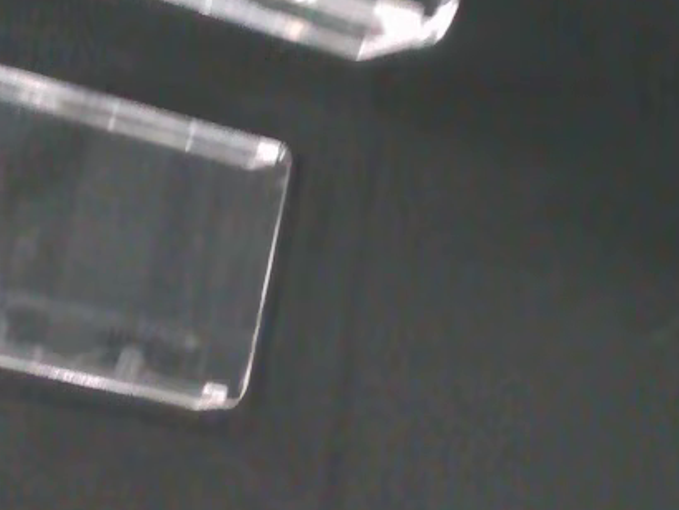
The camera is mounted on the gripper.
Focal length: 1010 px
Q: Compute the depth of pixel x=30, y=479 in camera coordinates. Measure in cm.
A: About 30.4 centimetres.
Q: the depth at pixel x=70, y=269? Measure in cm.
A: About 33.2 centimetres.
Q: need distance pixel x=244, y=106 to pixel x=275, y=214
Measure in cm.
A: About 4.6 centimetres.
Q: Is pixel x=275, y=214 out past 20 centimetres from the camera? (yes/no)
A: Yes.
